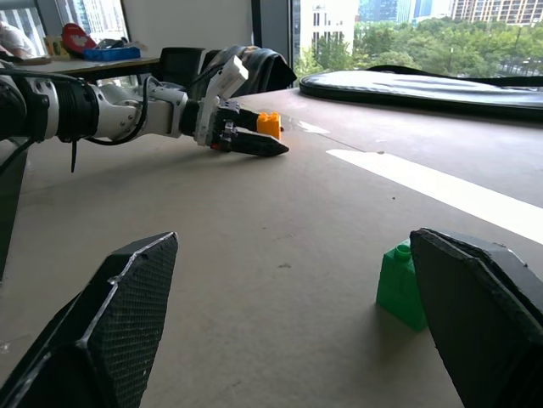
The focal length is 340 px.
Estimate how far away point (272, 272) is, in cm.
24.5
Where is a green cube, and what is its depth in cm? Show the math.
Location: (399, 297)
Endpoints: (388, 250), (404, 322)
Span in the image = sqrt((404 - 388)^2 + (322 - 250)^2) = 74 px
Physical span ≈ 4.3 cm
Distance from the camera = focal length * physical span / span in the image = 340 * 4.3 / 74 = 19.8 cm
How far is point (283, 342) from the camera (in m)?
0.192
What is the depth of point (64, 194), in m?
0.382
